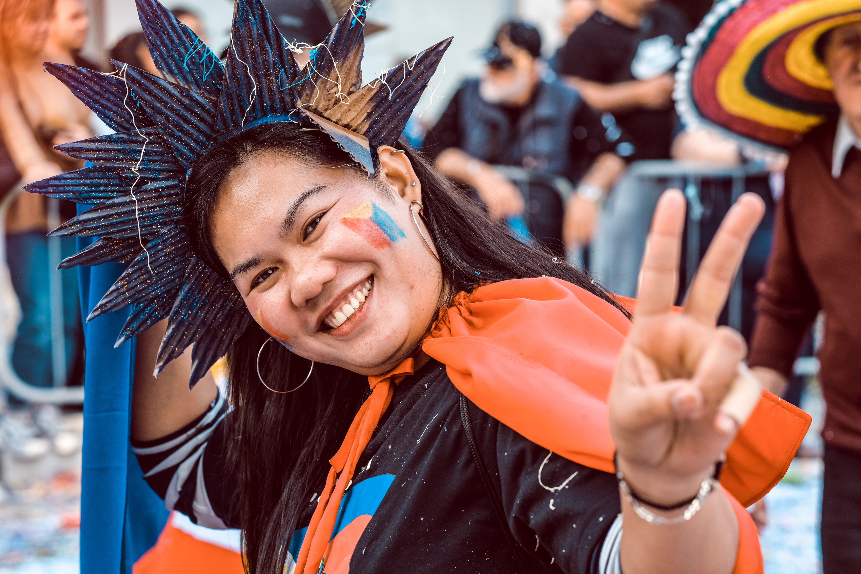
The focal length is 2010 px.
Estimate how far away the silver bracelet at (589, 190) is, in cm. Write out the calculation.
Endpoints: (577, 186), (602, 197)
True span ~ 9.7 cm
Apparent span = sqrt((602 - 577)**2 + (197 - 186)**2) = 27 px
Distance = focal length * true span / apparent span = 2010 * 9.7 / 27 = 722.1 cm
